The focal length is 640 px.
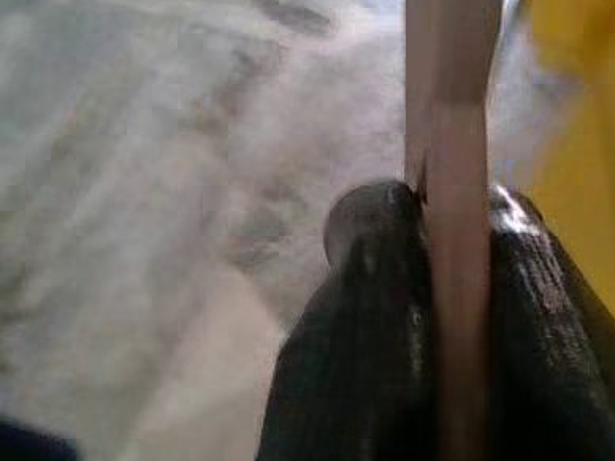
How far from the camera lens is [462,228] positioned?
2.69 inches

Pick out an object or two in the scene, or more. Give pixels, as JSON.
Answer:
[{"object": "pink hanger", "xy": [458, 35]}]

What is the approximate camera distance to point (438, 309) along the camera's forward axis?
0.07 metres

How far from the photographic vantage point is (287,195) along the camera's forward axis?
94.2 cm

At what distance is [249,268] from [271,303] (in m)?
0.06

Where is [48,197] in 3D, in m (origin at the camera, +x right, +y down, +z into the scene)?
(-0.348, -0.046, 0.919)

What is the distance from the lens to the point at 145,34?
111.0 cm

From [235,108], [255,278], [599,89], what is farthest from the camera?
[235,108]

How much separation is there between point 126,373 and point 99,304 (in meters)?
0.10

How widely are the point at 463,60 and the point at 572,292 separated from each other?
0.03 metres

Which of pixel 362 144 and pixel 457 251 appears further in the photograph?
pixel 362 144

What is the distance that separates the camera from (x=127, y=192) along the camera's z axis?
92.7 centimetres

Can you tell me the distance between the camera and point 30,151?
0.95 m

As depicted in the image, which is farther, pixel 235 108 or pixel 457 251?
pixel 235 108

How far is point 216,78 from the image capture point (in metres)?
1.06

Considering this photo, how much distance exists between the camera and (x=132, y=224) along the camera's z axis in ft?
2.96

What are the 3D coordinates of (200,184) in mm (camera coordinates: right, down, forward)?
(-150, -65, 943)

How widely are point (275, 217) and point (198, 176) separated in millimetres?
129
